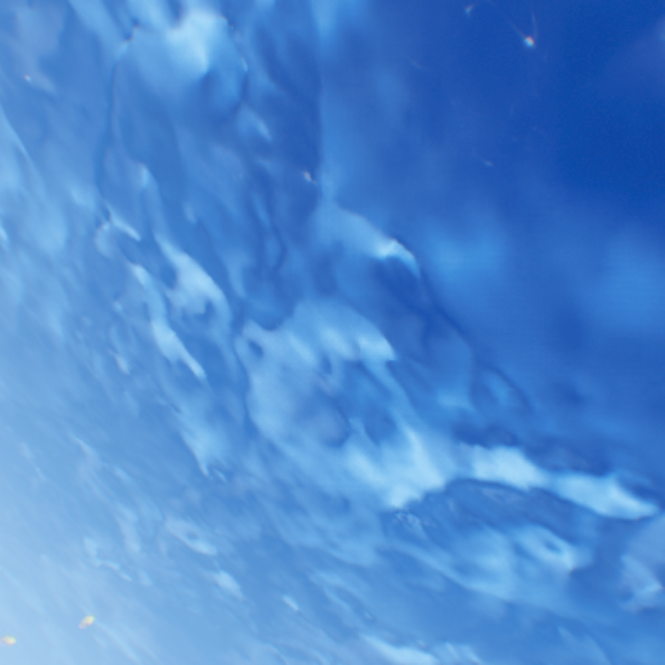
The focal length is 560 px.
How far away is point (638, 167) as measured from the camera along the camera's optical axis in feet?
24.1

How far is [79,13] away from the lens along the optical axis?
1072cm

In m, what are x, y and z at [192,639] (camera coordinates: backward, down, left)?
(-23.48, 13.74, 6.28)

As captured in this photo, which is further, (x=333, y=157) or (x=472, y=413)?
(x=472, y=413)

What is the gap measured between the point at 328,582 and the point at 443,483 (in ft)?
20.5

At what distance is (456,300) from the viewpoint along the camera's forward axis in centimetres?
943

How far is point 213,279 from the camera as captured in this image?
12.2 meters

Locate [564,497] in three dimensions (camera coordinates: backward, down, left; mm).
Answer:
(-10087, 3029, -4201)

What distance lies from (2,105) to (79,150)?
2.47 m

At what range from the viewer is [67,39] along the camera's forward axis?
1116 centimetres

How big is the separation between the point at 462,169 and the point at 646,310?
3.27m

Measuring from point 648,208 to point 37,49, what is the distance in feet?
38.4

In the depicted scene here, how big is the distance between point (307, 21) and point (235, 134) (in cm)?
230

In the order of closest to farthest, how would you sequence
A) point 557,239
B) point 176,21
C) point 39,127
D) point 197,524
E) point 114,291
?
point 557,239 → point 176,21 → point 39,127 → point 114,291 → point 197,524

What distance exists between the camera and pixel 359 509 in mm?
13248

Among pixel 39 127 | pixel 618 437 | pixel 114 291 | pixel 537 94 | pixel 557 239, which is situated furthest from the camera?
pixel 114 291

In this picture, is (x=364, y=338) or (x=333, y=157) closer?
(x=333, y=157)

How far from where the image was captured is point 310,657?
722 inches

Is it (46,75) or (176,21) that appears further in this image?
(46,75)

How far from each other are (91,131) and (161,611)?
2077cm

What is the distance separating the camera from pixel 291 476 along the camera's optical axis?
46.0ft

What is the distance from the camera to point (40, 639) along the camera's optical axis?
4077 centimetres

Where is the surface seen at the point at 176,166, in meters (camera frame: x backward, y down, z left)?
(-11.21, -3.23, 3.11)
